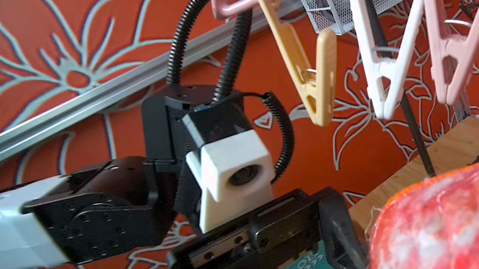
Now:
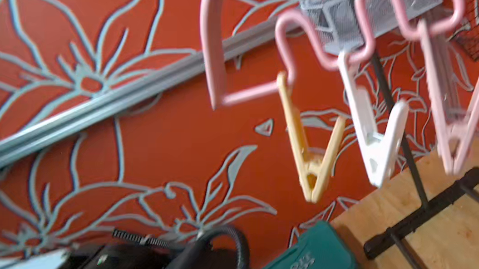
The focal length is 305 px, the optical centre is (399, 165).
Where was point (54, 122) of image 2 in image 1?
[39, 120]
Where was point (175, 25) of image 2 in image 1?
[164, 13]
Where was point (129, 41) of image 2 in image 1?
[115, 31]
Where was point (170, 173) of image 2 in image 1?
hidden
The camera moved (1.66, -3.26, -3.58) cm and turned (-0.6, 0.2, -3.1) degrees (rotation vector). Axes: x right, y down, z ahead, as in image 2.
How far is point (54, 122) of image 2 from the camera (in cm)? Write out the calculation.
Same point in image 1: (39, 120)
Lens distortion: small
Without the rotation = (39, 120) rotated by (0.6, -0.2, 3.1) degrees = (39, 97)
Shift in y = 97 - 122 = -25 px
Pixels from centre = 97 - 165 = -68 px
Depth = (focal length × move down - pixels from centre × move ahead) / shift = (305 × (-3.26) - (-68) × (-3.58)) / (-25) = (-994.3 - 243.44) / (-25) = -1237.74 / (-25) = 49.5 cm
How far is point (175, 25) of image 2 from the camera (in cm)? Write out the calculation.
Same point in image 1: (164, 13)
Lens distortion: small, but non-square pixels can throw off triangulation
Depth by eye ≈ 54.9 cm
